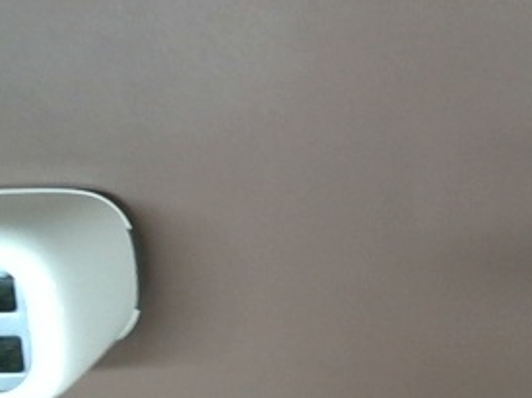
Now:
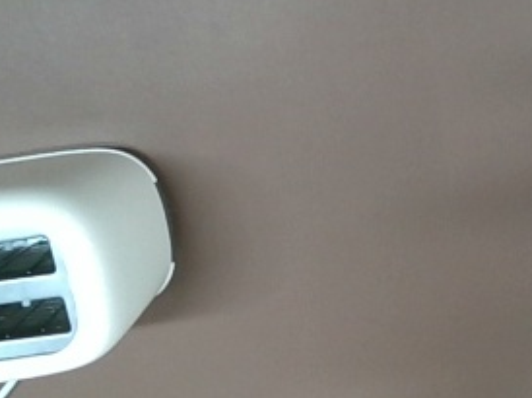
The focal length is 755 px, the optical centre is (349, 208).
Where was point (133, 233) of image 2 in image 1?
[99, 279]
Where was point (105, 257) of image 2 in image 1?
[68, 300]
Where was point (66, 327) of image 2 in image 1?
[20, 366]
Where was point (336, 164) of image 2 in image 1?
[309, 229]
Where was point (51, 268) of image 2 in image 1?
[12, 306]
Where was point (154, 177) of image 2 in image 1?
[128, 223]
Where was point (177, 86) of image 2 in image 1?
[162, 137]
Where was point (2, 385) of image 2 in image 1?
out of view
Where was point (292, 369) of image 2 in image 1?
out of view
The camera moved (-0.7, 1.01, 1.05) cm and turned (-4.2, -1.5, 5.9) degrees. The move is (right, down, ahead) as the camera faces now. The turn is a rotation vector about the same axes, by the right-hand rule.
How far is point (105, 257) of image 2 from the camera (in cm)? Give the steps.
Same point in image 1: (68, 300)
Lens distortion: small
With the camera's turn undone = (68, 300) rotated by (4.2, 1.5, -5.9) degrees = (100, 271)
Parallax in y = 271 - 257 = 14 px
Pixels from centre = 271 - 208 = 63 px
Depth = (focal length * move down - pixels from centre * move ahead) / parallax = (755 * 1.01 - 63 * 1.05) / 14 = (762.55 - 66.15) / 14 = 696.4 / 14 = 49.7 cm
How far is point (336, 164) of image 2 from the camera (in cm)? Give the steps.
Same point in image 1: (309, 229)
Lens distortion: small
With the camera's turn undone = (309, 229) rotated by (4.2, 1.5, -5.9) degrees = (328, 177)
Parallax in y = 177 - 164 = 13 px
Pixels from centre = 177 - 208 = -31 px
Depth = (focal length * move down - pixels from centre * move ahead) / parallax = (755 * 1.01 - (-31) * 1.05) / 13 = (762.55 - (-32.55)) / 13 = 795.1 / 13 = 61.2 cm
